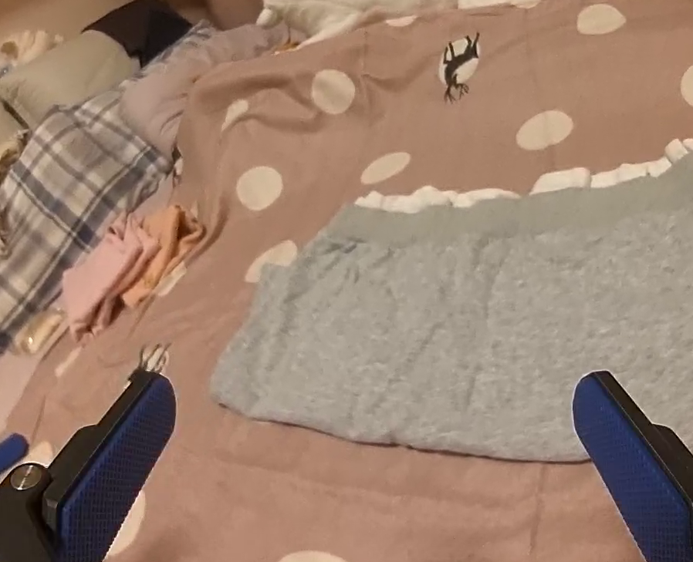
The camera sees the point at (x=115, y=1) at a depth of 1.415 m.
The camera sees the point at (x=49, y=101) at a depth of 1.089 m.
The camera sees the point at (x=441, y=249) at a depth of 0.378 m.
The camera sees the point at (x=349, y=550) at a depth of 0.242 m.
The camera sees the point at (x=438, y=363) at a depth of 0.301 m.
